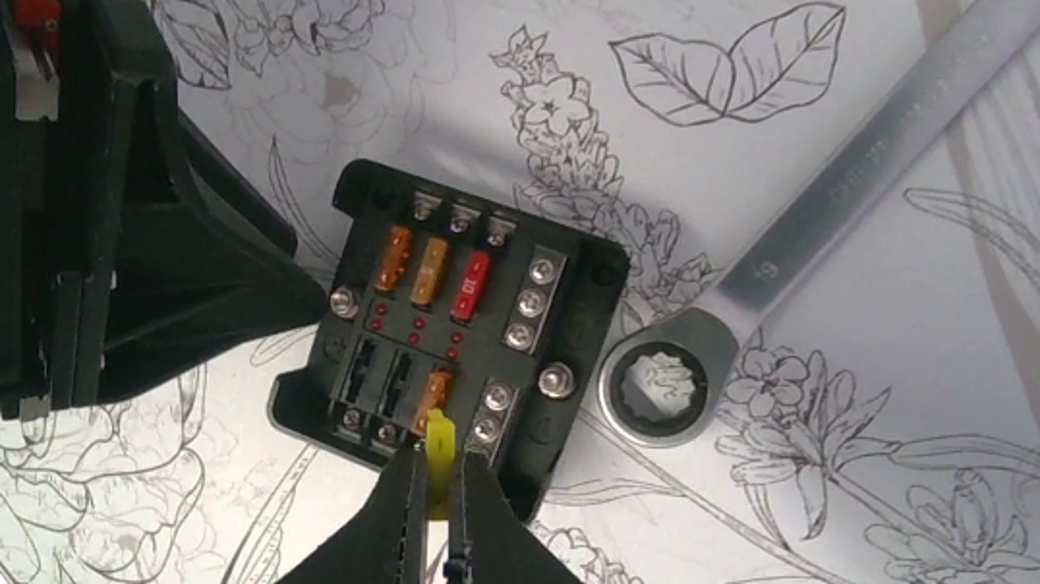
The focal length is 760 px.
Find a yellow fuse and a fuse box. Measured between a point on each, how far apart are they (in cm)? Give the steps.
Yellow fuse: at (430, 277), depth ≈ 21.8 cm
Fuse box: at (472, 306), depth ≈ 21.8 cm
Difference across the image ≈ 1.5 cm
Depth difference = 21.8 - 21.8 = 0.0 cm
Total distance = sqrt(difference across the image^2 + depth difference^2) = sqrt(1.5^2 + 0.0^2) = 1.5 cm
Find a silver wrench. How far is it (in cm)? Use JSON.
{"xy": [665, 374], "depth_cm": 23.6}
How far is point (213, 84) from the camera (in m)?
0.27
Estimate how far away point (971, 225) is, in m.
0.21
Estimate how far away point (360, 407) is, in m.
0.23
